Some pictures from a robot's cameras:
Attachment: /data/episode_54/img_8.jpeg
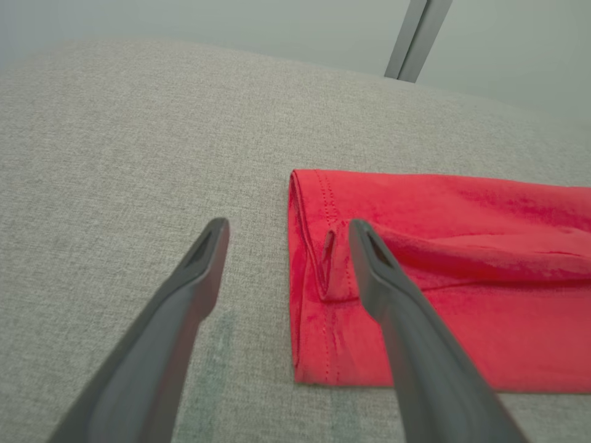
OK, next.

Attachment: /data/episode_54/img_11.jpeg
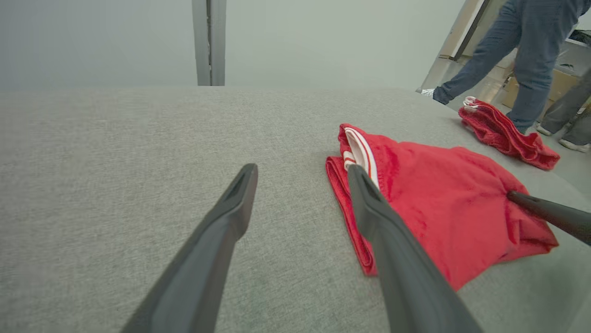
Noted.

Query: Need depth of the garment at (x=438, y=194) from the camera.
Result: Close to 22.6 centimetres.
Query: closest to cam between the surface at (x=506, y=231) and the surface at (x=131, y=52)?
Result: The nearer one is the surface at (x=506, y=231).
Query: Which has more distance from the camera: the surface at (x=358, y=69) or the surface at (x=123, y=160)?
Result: Looks like the surface at (x=358, y=69).
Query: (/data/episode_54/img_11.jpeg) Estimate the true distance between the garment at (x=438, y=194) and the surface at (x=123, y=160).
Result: 30.3 centimetres
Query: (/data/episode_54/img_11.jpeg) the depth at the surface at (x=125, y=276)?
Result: 13.2 centimetres, roughly.
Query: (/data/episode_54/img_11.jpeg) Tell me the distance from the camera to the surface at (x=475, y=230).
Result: 20.6 centimetres.
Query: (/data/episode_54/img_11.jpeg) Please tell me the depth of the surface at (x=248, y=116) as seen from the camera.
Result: I'd estimate 29.8 centimetres.
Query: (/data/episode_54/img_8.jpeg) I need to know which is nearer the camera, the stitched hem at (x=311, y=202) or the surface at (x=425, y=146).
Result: Going with the stitched hem at (x=311, y=202).
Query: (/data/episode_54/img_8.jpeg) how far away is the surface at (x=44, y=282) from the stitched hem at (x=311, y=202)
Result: 14.1 centimetres
